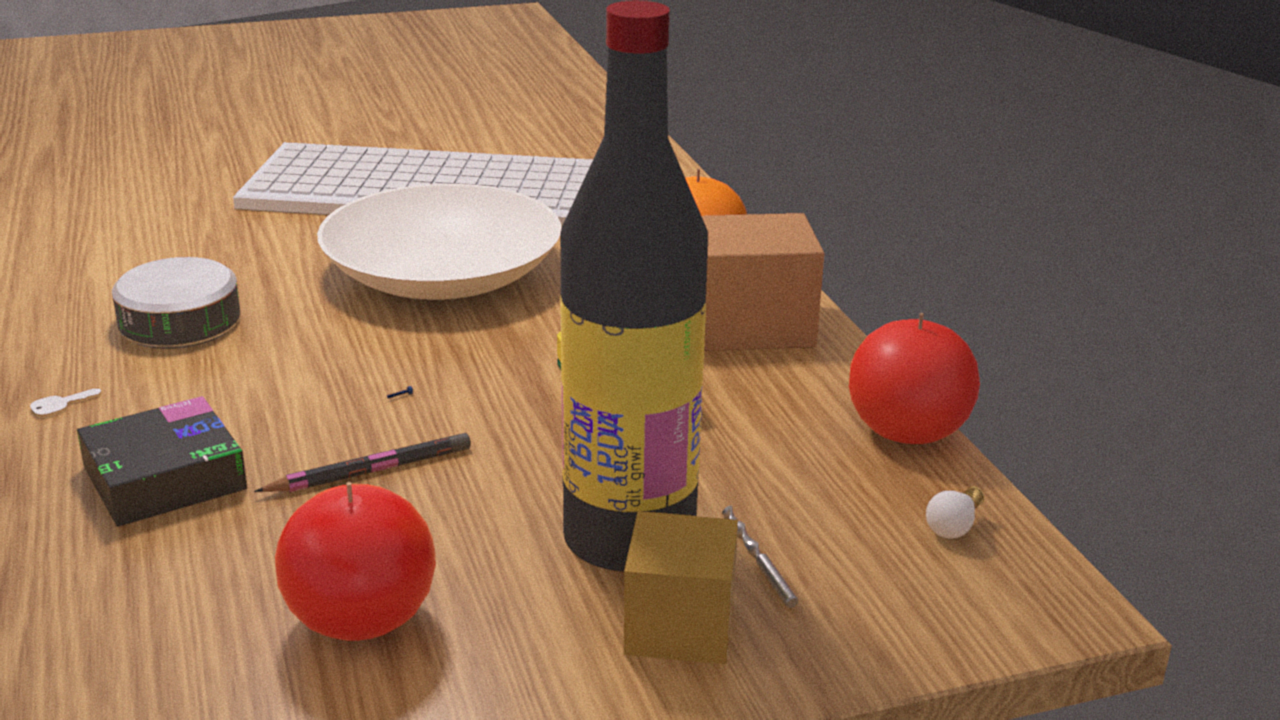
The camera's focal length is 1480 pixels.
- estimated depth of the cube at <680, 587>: 72 cm
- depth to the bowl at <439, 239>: 119 cm
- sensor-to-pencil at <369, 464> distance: 89 cm
